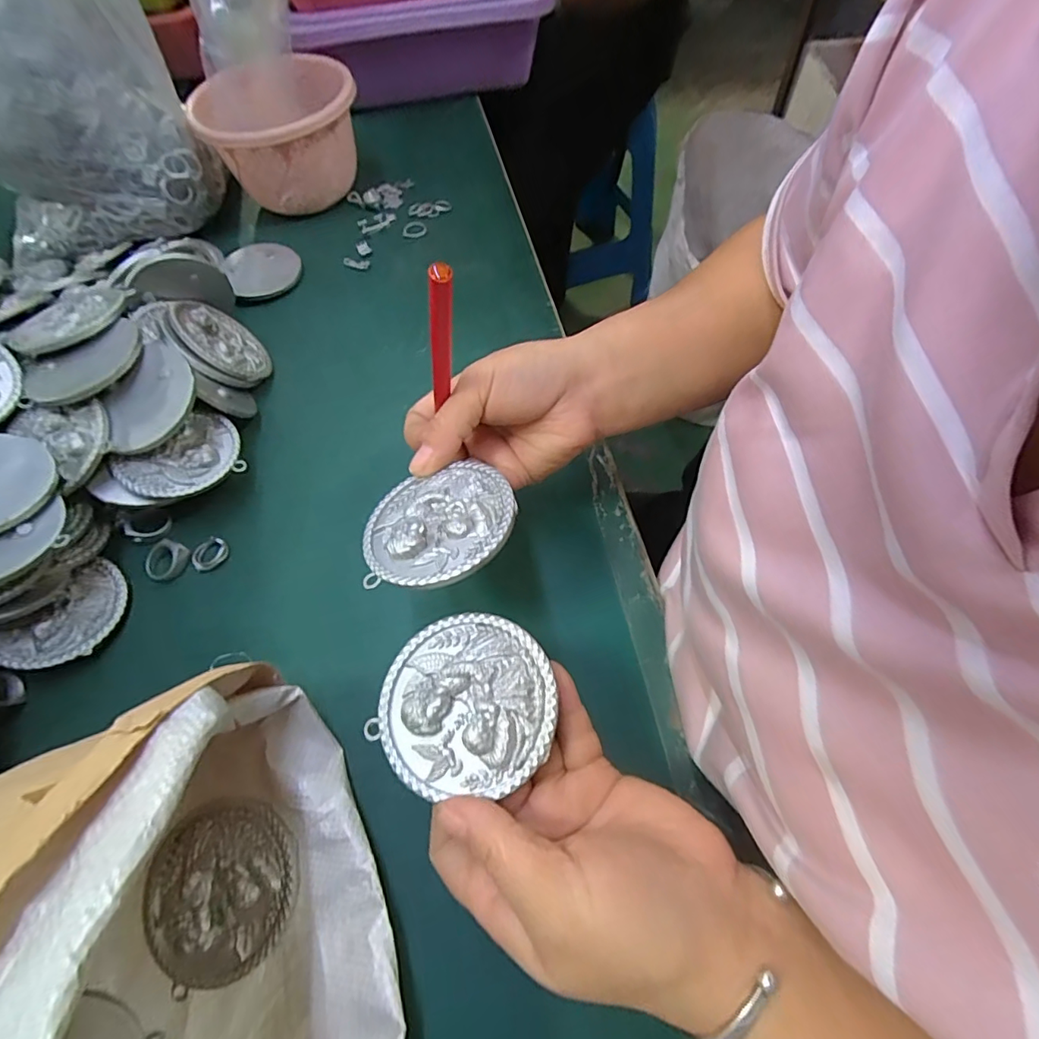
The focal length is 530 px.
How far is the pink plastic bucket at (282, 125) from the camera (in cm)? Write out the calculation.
Endpoints: (185, 115), (351, 116)
Physical size ≈ 16.1 cm
Apparent size = √((351 − 185)² + (116 − 115)²) = 166 px
Distance = focal length × physical size / apparent size = 530 × 16.1 / 166 = 51.4 cm
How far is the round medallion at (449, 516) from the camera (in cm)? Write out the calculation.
Endpoints: (362, 553), (516, 502)
Physical size ≈ 7.6 cm
Apparent size = √((516 − 362)² + (553 − 502)²) = 162 px
Distance = focal length × physical size / apparent size = 530 × 7.6 / 162 = 24.9 cm
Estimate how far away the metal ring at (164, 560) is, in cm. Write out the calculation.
Endpoints: (144, 560), (190, 560)
Physical size ≈ 3.0 cm
Apparent size = 190 − 144 = 46 px
Distance = focal length × physical size / apparent size = 530 × 3.0 / 46 = 34.6 cm
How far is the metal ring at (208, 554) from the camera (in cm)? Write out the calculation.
Endpoints: (193, 566), (227, 543)
Physical size ≈ 2.7 cm
Apparent size = √((227 − 193)² + (566 − 543)²) = 41 px
Distance = focal length × physical size / apparent size = 530 × 2.7 / 41 = 34.9 cm
